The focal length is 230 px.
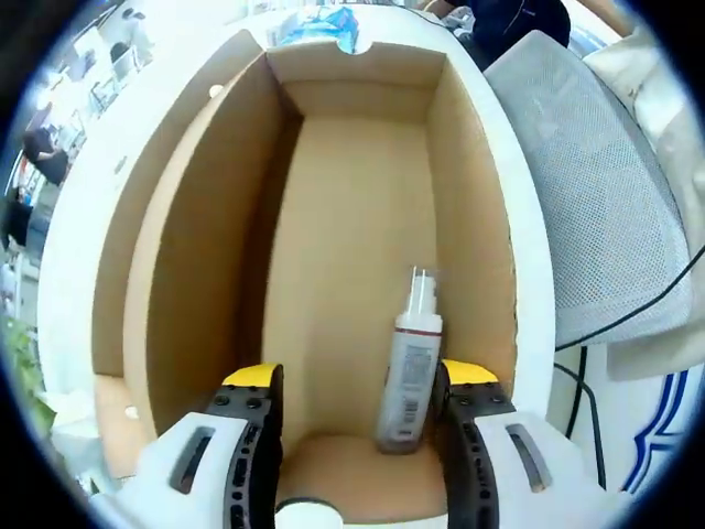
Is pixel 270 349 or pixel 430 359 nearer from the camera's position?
pixel 430 359

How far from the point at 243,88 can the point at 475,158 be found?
162 millimetres

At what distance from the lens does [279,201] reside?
0.586 feet

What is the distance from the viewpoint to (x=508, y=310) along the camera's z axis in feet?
0.26

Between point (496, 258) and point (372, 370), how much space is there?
10.8cm

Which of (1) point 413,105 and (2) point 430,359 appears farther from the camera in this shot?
(1) point 413,105

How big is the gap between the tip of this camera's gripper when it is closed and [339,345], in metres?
0.03

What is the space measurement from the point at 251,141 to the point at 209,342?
145mm

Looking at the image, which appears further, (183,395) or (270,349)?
(270,349)

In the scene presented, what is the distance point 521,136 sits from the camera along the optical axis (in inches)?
9.42

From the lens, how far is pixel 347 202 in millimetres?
180

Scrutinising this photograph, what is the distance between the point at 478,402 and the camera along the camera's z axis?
0.223 feet

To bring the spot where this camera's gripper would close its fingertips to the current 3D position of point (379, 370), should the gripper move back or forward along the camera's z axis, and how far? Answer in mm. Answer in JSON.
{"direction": "forward", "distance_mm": 24}

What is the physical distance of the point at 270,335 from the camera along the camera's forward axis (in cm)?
15.2

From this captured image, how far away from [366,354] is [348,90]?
8.72 inches

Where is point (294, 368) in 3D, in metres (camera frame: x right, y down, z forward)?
(-0.046, 0.074, 0.146)

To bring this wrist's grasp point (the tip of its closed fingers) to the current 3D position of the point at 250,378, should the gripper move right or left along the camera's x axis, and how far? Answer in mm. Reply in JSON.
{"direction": "left", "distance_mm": 46}

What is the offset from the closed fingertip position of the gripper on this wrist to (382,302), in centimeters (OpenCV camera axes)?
(1.8, -2.3, 3.7)

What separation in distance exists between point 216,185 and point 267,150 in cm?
7.8

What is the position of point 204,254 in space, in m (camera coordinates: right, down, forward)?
(-0.090, -0.005, 0.112)

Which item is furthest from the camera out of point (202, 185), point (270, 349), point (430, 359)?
point (270, 349)

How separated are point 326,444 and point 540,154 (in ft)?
1.30

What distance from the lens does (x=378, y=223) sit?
176 millimetres

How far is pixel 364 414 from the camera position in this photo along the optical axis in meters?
0.14

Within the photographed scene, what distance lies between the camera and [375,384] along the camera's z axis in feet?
0.48

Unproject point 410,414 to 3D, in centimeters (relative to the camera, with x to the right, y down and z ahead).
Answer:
(2.9, 9.0, 11.4)

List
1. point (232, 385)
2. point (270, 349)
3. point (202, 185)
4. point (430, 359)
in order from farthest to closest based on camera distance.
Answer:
point (270, 349), point (430, 359), point (202, 185), point (232, 385)
